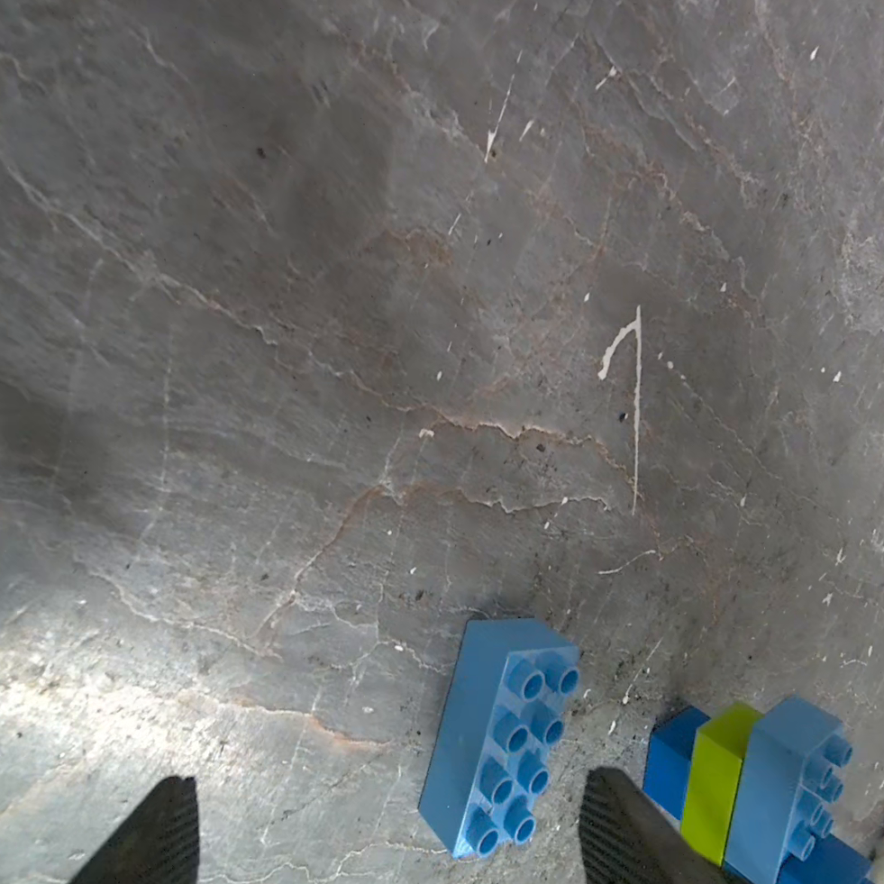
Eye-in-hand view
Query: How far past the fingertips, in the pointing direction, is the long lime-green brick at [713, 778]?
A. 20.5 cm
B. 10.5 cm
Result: B
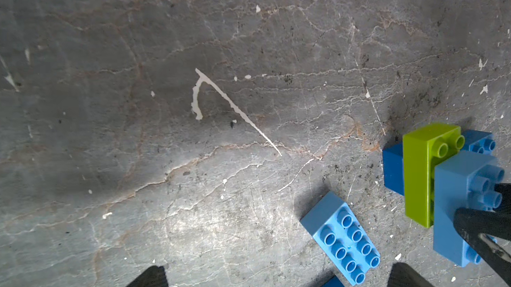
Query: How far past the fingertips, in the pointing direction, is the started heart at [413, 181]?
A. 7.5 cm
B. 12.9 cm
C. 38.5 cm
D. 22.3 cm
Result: A
